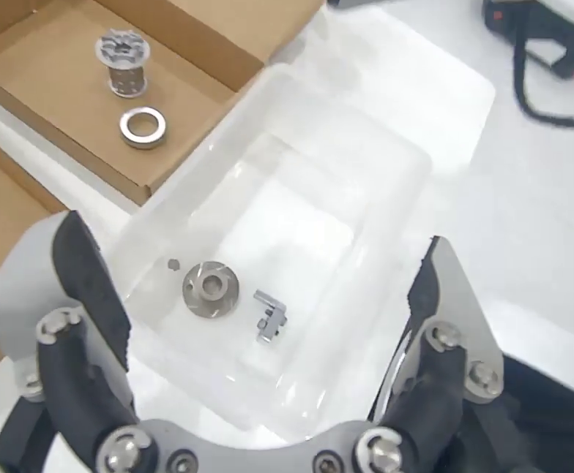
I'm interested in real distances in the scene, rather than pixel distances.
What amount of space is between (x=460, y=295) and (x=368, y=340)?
303 mm

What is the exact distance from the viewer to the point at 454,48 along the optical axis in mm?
1425

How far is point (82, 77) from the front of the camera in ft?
1.269

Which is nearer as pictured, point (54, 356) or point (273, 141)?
point (54, 356)

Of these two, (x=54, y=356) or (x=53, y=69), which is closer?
(x=54, y=356)

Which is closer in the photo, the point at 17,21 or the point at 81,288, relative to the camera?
the point at 81,288

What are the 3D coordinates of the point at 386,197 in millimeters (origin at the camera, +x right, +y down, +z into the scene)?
(121, -48, 440)

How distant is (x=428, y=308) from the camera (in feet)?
0.343

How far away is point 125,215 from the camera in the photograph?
352 millimetres

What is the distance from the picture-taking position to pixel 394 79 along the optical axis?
0.521 meters

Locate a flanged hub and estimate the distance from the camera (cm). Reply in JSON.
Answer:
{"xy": [210, 289], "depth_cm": 34.1}

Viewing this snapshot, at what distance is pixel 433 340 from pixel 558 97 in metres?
1.828

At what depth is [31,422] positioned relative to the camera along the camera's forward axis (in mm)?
76

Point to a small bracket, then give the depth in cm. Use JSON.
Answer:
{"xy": [271, 319], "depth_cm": 35.2}

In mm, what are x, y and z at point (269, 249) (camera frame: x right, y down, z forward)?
(-20, 14, 386)

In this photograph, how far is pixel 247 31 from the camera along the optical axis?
0.392 metres

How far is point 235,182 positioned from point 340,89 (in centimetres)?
22.1

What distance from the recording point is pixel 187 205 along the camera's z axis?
1.192 feet

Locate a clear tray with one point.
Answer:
[342, 187]

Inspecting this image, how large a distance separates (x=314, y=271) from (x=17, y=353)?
0.327 m
